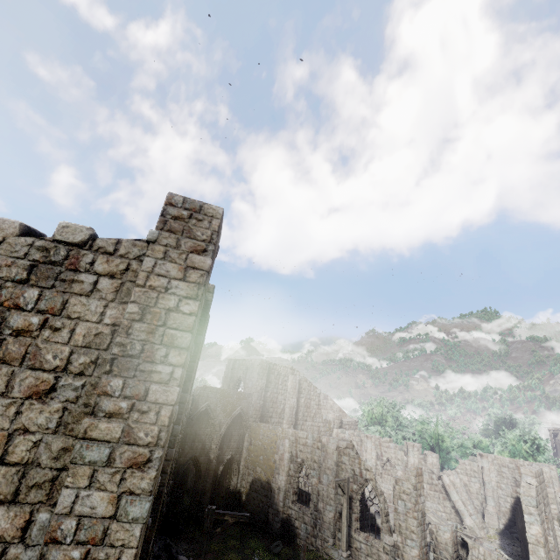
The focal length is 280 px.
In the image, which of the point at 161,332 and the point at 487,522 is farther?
the point at 487,522

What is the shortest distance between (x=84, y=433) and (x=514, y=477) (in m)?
37.9

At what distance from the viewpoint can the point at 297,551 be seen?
18.3 metres

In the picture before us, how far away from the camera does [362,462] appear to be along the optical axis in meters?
18.9

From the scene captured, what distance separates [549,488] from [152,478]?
31.5 m

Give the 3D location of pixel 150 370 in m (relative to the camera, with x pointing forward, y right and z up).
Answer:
(5.10, -2.37, -1.65)

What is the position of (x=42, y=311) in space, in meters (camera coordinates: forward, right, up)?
(5.22, -4.43, -0.60)

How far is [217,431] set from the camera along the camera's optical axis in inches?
946

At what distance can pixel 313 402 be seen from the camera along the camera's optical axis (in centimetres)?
3438

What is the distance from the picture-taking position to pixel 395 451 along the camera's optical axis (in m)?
30.3

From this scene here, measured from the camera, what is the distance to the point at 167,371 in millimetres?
5172

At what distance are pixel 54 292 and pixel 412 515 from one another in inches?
800

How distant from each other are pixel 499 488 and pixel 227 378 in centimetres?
2919

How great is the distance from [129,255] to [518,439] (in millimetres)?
44921

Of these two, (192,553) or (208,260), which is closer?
(208,260)

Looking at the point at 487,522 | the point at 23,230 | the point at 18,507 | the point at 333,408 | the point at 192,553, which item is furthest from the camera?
the point at 333,408

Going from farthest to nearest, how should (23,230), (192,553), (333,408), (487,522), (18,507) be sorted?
(333,408) > (487,522) > (192,553) > (23,230) > (18,507)

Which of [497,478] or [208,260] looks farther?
[497,478]

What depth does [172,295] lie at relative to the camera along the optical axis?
5.66 metres

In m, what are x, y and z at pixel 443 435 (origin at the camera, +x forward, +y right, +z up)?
(36.03, 21.00, -19.99)

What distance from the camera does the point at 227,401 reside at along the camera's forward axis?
83.4 ft

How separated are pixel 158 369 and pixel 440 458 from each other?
141 ft

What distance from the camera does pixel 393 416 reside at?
48.7 m
